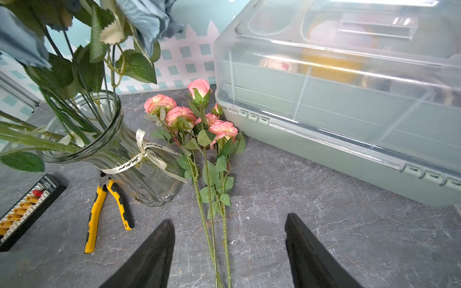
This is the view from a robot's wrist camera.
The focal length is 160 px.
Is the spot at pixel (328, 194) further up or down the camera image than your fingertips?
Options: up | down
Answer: up
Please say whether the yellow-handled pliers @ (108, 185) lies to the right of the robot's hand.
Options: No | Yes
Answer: No
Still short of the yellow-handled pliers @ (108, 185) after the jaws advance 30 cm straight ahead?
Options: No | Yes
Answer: No
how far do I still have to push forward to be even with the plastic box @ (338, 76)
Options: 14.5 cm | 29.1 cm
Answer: 14.5 cm
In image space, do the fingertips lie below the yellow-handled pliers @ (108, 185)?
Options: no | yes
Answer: yes
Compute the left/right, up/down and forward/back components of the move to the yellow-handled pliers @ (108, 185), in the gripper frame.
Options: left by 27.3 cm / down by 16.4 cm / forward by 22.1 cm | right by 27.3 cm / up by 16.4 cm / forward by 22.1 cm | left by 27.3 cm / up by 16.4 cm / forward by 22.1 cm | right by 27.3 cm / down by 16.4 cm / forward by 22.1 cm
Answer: left by 27.3 cm / down by 16.4 cm / forward by 22.1 cm
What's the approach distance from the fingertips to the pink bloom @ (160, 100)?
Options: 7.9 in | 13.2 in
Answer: 13.2 in
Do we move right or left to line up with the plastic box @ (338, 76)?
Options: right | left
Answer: right
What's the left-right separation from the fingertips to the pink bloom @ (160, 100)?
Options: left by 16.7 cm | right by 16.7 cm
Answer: left by 16.7 cm
